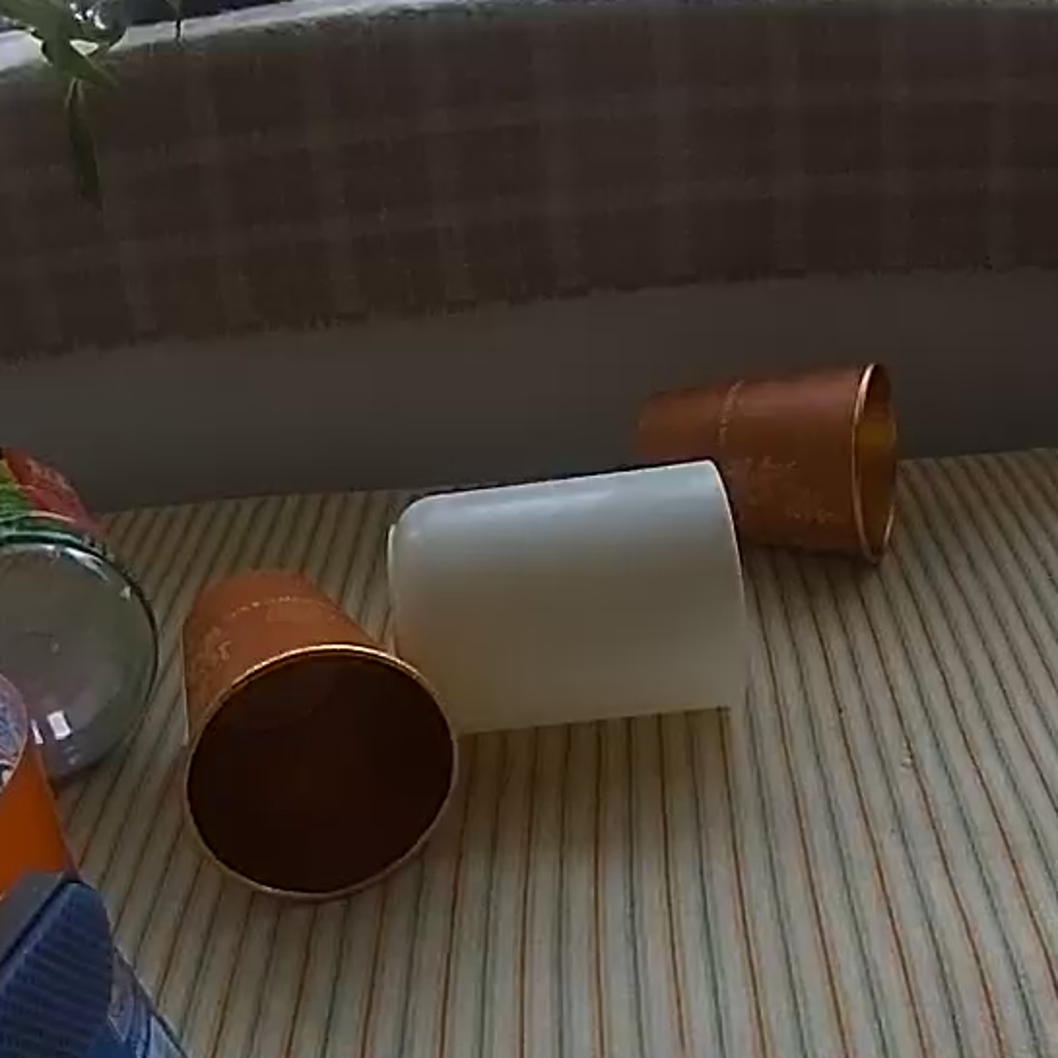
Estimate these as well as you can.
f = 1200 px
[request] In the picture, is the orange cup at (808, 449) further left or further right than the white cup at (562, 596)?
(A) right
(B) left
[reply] A
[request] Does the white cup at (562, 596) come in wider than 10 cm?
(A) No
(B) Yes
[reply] A
